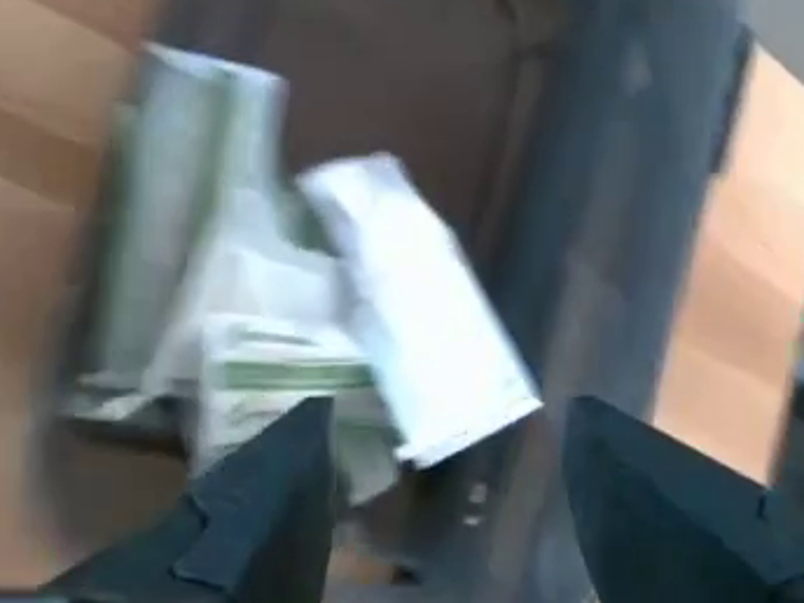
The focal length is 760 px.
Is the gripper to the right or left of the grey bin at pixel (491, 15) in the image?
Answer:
left
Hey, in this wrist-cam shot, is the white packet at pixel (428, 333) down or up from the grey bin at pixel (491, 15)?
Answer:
down
